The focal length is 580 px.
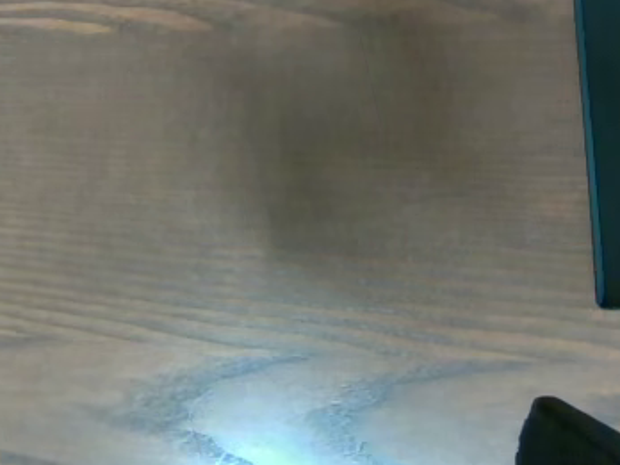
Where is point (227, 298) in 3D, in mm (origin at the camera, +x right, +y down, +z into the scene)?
(-45, 35, 306)

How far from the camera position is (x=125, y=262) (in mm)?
311

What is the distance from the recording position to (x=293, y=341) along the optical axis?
11.89 inches

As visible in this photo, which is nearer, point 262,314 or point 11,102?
point 262,314

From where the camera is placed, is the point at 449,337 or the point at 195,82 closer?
the point at 449,337

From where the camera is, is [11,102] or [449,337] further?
[11,102]

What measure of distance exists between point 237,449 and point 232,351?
0.162 feet

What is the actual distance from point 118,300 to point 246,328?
0.072 meters

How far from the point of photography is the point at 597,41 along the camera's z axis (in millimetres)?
301

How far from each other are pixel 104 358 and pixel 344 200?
0.155m

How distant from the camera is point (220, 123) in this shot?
32.0 centimetres

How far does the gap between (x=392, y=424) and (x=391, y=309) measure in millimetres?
57

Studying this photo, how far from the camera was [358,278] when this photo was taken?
1.002 feet

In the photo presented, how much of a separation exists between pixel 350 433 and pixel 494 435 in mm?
69

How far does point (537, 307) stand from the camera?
30.1 cm

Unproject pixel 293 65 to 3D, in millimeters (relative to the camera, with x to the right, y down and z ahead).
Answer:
(-10, -94, 323)

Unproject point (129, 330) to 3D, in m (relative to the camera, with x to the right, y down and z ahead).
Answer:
(-0.098, 0.053, 0.306)

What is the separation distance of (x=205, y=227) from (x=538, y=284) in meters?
0.173

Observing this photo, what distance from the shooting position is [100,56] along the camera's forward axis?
0.328m

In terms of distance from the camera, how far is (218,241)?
0.310 m

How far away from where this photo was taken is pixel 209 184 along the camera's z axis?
12.40 inches
